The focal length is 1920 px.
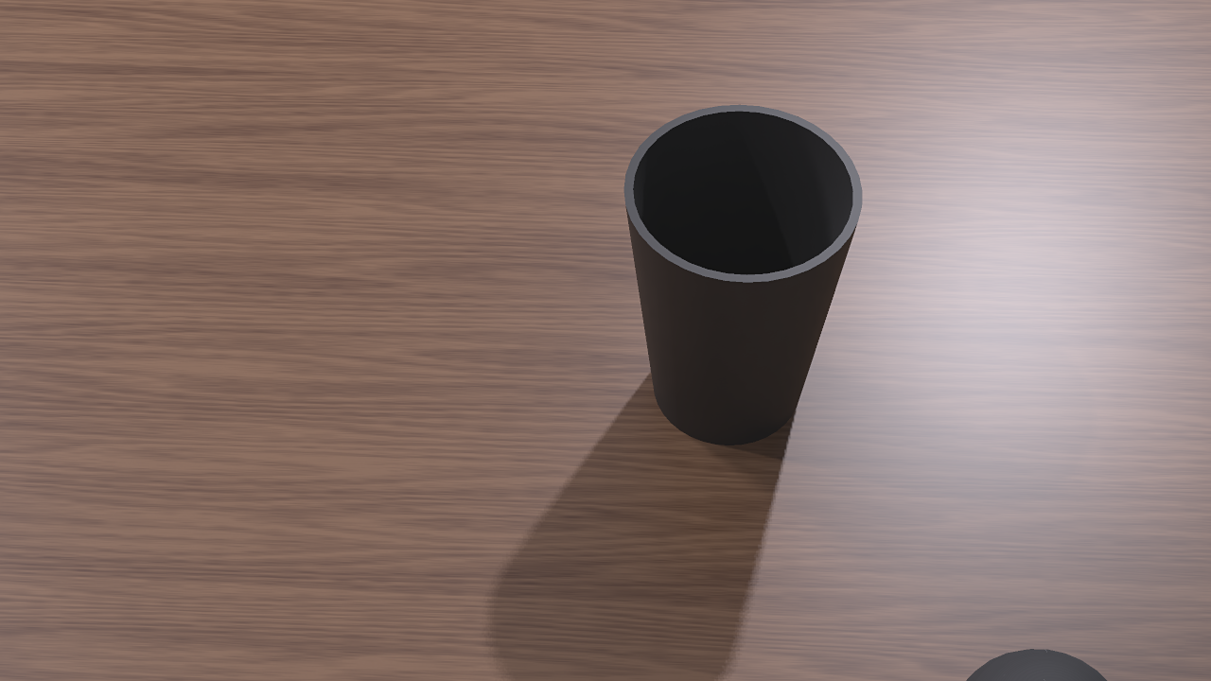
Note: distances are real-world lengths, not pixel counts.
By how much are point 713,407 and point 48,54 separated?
34.1cm

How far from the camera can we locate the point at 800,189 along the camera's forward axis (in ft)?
2.155

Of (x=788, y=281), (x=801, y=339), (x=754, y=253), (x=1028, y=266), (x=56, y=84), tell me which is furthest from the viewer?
(x=56, y=84)

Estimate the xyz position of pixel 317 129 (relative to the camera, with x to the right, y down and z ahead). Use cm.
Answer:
(-11.8, -8.6, 78.5)

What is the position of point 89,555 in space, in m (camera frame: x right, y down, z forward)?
(-0.178, 0.074, 0.662)

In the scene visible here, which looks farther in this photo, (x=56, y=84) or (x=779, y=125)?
(x=56, y=84)

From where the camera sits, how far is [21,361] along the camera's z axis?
0.713 metres

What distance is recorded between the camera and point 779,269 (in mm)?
688

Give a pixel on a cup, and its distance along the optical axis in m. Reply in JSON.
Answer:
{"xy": [745, 223], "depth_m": 0.680}

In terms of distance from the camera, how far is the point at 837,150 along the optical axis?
63.2 centimetres

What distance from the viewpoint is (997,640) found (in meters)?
0.641

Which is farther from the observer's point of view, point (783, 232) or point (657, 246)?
point (783, 232)

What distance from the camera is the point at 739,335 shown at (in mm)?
625

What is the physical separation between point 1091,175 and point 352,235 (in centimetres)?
29.5

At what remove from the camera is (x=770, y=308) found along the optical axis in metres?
0.613

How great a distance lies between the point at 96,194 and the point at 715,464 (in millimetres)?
274

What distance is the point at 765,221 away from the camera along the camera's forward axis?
67.6 centimetres

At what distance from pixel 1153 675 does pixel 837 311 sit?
179 mm
